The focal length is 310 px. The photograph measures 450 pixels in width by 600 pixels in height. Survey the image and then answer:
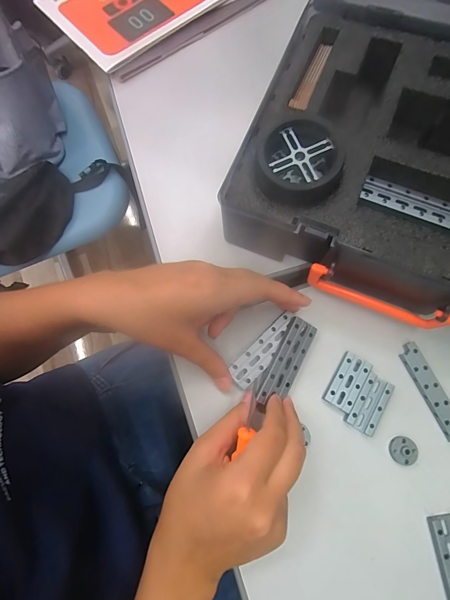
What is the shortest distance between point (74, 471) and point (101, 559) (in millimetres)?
74

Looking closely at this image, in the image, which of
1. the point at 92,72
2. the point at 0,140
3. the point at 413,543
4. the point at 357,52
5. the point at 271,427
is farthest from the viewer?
the point at 92,72

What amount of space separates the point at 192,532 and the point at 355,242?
8.99 inches

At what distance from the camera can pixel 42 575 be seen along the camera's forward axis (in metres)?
0.219

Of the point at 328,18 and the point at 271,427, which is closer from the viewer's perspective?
the point at 271,427

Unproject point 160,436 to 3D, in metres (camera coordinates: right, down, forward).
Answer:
(-0.080, 0.171, 0.392)

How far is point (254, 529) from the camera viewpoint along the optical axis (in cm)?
18.4

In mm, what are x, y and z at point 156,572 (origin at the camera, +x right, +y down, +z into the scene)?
(-46, 183, 210)

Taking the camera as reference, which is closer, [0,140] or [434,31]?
[434,31]

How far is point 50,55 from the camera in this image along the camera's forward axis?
3.553ft

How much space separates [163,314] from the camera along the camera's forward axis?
226mm

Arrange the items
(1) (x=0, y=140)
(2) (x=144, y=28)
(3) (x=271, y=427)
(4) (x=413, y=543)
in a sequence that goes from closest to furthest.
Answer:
(3) (x=271, y=427), (4) (x=413, y=543), (2) (x=144, y=28), (1) (x=0, y=140)

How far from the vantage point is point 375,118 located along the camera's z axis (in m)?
0.261

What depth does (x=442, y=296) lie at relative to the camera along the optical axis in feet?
0.802

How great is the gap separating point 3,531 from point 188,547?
0.128 metres

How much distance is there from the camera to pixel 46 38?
3.388 feet

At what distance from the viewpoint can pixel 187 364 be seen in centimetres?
28.1

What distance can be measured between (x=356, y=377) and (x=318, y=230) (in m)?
0.132

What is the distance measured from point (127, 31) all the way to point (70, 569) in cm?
53.9

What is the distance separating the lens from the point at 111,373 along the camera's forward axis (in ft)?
1.409

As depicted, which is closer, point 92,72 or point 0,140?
point 0,140

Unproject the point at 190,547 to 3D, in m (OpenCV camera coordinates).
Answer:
(-0.022, 0.160, 0.202)

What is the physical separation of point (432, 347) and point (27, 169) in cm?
69.3
